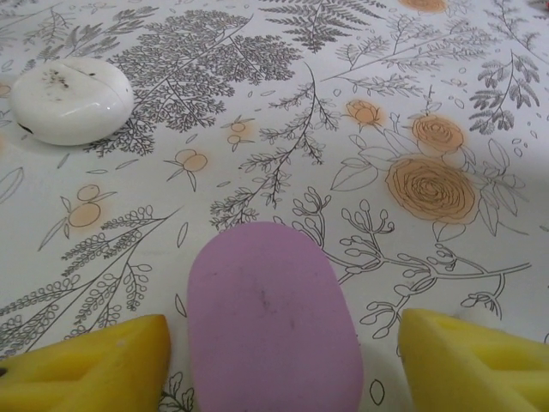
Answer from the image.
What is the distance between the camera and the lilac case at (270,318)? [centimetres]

8.1 cm.

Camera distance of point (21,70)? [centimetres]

18.0 cm.

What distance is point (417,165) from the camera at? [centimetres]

15.5 cm.

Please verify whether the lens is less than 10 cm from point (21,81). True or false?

False.

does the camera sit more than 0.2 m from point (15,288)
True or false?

False.

